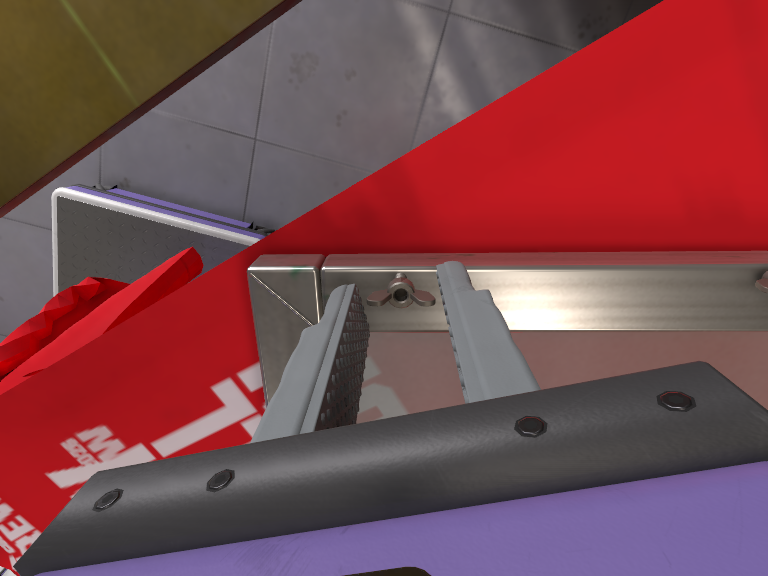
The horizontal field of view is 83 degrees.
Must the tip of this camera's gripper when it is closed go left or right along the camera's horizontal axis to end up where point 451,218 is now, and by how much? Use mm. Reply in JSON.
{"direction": "right", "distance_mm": 27}

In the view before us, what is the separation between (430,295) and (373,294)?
0.024 metres

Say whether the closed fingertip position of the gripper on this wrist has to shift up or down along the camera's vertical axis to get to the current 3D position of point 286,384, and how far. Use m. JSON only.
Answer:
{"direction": "down", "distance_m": 0.021}

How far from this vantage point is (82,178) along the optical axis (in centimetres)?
118.9

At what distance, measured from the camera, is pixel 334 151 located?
1.141 m

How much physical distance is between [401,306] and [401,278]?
0.012 metres

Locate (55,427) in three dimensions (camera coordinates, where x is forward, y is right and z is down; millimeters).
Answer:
(282, -214, 91)

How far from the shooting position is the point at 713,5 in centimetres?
18.4

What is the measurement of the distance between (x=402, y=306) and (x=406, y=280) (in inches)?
0.45

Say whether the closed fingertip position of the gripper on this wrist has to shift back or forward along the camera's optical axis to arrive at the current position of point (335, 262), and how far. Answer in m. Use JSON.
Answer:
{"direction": "forward", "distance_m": 0.027}

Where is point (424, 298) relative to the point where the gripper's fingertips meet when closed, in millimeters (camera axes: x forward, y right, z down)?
(-5, 9, 0)

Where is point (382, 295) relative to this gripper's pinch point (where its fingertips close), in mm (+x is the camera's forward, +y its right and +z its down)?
(-2, -8, -2)

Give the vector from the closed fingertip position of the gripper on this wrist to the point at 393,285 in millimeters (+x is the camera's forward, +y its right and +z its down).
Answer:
(0, -4, -6)

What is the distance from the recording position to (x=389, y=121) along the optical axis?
110.9 centimetres

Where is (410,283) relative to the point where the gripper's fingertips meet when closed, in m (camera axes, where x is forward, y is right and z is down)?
(0.002, 0.004, -0.007)

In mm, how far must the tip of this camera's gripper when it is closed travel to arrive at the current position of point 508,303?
58

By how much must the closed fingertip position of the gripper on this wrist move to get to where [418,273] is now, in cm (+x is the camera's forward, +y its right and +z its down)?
(2.0, 0.9, -1.2)

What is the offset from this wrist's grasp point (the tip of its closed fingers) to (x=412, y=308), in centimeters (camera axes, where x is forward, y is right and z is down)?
(2.7, 0.6, 0.5)

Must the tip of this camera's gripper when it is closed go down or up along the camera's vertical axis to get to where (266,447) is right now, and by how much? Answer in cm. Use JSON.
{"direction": "down", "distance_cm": 2.3}

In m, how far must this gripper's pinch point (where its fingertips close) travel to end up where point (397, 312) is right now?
0.029
